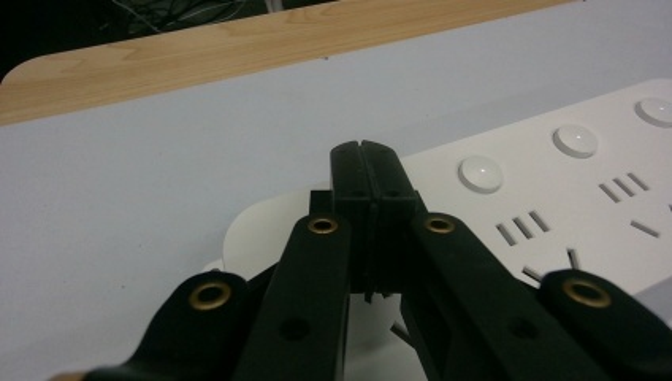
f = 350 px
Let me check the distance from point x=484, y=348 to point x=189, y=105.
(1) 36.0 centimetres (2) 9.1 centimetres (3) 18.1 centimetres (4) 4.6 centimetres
3

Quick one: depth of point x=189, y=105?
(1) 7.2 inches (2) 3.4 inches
1

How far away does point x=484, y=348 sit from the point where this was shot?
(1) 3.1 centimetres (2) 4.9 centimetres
2

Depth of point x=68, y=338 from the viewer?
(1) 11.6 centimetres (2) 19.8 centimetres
1

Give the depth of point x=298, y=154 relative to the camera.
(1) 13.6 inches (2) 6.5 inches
2

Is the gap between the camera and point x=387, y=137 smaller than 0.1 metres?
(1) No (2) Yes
1

